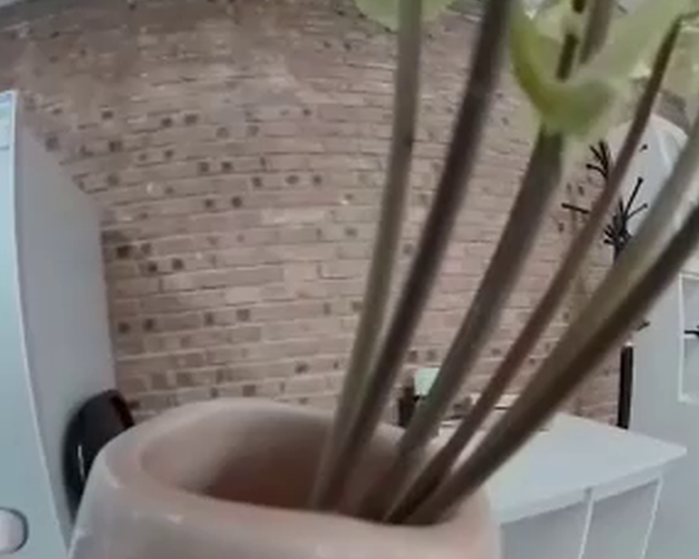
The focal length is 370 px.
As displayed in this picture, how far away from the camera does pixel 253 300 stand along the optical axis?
111.4 centimetres

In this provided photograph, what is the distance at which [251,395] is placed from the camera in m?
1.063

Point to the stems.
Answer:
[513, 273]

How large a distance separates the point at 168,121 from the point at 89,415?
96.8cm

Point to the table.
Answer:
(587, 471)

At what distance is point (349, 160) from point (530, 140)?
0.823 metres

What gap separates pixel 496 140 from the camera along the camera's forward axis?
1528 mm

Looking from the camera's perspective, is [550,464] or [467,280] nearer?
[550,464]

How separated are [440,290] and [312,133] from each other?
66.0 centimetres

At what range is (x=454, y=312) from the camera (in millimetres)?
1343

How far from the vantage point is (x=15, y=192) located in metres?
0.431

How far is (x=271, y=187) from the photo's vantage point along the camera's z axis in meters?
1.192

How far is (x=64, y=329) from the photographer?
1.842 ft

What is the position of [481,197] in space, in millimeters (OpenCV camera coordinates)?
(483, -308, 1456)

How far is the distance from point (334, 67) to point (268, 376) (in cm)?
109.4

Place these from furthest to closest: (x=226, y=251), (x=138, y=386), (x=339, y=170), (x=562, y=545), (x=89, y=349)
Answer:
(x=339, y=170)
(x=226, y=251)
(x=138, y=386)
(x=562, y=545)
(x=89, y=349)

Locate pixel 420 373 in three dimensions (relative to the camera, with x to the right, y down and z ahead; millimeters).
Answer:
(230, 284, 1178)

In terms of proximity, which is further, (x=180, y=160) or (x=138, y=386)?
(x=180, y=160)

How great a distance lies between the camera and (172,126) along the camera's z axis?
112.4cm
